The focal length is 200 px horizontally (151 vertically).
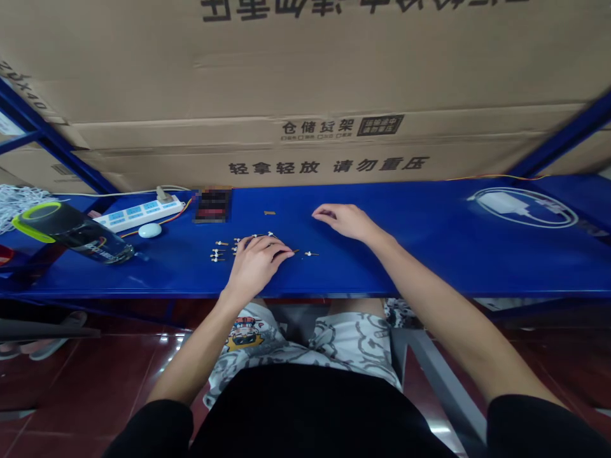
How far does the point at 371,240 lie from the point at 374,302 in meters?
0.359

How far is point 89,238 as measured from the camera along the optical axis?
0.305 metres

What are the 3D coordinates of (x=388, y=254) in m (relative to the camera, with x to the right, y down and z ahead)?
(0.133, 0.055, 0.362)

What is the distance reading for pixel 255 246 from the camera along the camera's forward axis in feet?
1.128

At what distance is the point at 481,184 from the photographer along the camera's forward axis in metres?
0.664

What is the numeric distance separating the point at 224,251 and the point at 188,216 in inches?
6.98

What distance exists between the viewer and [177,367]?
0.268 metres

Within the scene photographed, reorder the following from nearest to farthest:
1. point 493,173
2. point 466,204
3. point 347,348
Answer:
1. point 347,348
2. point 493,173
3. point 466,204

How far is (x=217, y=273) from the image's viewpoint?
44.0 centimetres

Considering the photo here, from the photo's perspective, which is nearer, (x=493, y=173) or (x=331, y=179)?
(x=331, y=179)

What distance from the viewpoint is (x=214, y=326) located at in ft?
0.945

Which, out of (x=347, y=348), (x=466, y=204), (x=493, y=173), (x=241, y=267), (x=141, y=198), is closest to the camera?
(x=241, y=267)

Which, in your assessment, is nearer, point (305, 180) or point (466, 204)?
point (305, 180)

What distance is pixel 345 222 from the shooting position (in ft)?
1.305

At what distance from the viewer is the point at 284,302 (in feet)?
2.119

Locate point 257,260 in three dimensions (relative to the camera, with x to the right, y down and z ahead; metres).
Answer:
(-0.078, 0.067, 0.318)

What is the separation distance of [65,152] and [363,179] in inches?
29.35

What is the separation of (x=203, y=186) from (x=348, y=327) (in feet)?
2.041

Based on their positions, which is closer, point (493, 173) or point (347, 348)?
point (347, 348)

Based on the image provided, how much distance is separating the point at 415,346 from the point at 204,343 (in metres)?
0.426

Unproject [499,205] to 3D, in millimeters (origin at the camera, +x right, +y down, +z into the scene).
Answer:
(428, -70, 544)

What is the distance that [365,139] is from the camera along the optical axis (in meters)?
0.466

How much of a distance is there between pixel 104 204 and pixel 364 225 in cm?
73.7
